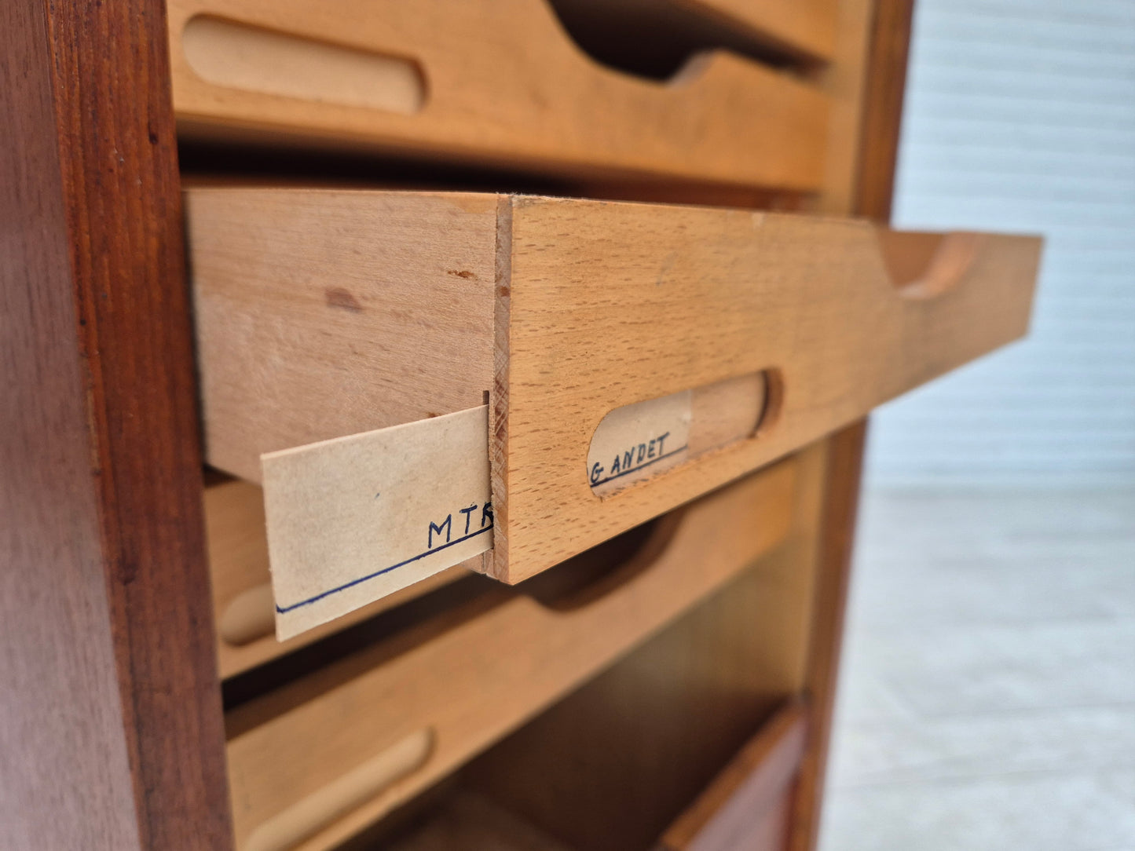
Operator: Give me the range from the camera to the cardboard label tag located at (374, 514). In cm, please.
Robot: 18.3 centimetres
